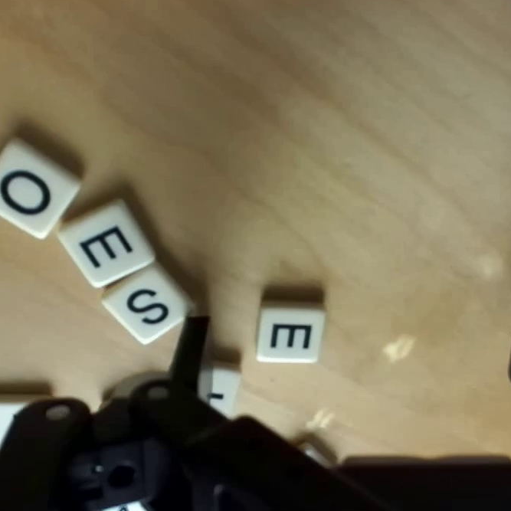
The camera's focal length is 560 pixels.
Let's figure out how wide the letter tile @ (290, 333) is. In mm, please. ~19 mm
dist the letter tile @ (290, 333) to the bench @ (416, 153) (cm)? ~6.0 cm
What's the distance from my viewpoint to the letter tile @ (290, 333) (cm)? ~16.0 cm
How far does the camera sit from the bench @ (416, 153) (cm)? ~14.2 cm
